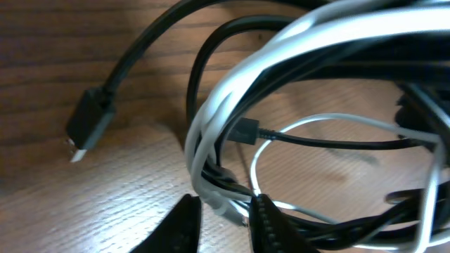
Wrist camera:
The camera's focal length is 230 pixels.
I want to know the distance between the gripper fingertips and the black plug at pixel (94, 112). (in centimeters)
7.4
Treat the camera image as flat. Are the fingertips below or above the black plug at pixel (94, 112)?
below
